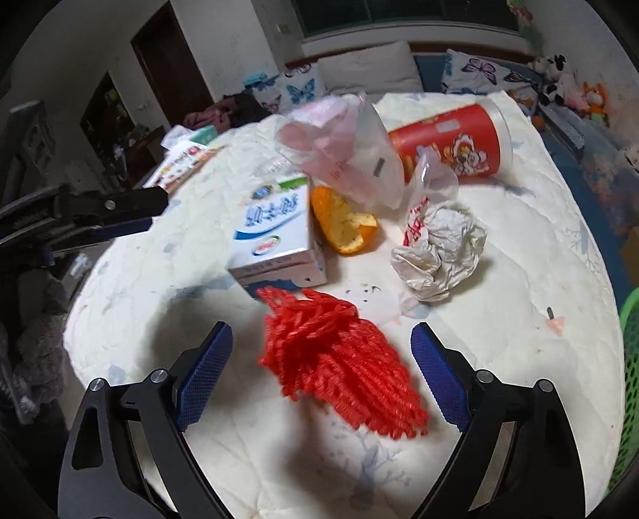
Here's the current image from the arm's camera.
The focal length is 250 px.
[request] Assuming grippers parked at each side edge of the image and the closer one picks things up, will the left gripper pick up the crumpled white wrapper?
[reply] no
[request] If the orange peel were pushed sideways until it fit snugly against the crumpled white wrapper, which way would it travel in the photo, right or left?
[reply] right
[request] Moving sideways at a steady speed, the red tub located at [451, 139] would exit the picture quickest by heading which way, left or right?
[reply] right
